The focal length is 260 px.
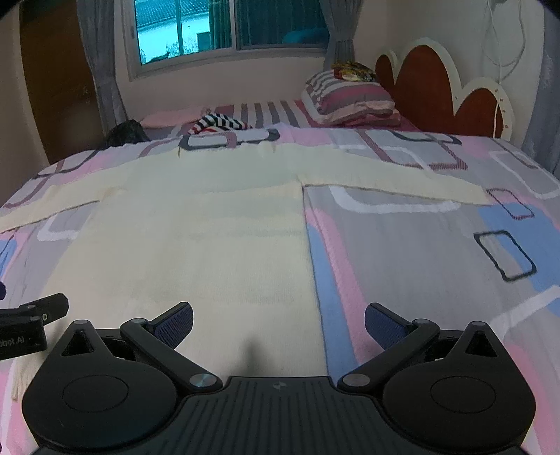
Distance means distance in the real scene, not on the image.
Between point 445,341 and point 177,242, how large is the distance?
1.056 feet

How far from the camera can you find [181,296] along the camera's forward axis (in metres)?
0.266

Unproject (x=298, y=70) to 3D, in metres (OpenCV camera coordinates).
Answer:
(0.145, -1.375, 1.757)

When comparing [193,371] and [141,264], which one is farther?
[141,264]

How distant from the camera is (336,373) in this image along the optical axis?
0.680 ft

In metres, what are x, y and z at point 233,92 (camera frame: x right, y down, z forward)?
(-0.373, -1.196, 1.820)

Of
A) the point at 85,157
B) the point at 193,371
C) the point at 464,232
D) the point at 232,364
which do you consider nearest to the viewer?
the point at 193,371

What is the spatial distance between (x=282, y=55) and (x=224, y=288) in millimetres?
2075

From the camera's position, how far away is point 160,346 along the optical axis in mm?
72

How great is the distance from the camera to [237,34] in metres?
1.546

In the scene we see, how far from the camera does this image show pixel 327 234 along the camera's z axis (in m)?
0.340

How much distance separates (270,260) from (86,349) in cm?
24.4

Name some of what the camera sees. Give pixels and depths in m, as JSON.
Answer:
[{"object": "striped garment", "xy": [217, 123], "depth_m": 1.027}, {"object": "headboard", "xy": [430, 77], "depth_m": 1.108}, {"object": "sweater", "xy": [196, 245], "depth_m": 0.325}, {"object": "bare sheet", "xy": [420, 263], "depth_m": 0.300}, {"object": "pillow", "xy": [350, 98], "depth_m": 1.317}]

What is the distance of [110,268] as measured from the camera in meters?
0.291

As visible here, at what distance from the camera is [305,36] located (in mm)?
1610

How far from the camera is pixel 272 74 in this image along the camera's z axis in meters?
1.764

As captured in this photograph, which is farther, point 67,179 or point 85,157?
point 85,157

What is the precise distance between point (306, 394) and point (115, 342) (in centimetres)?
6.9
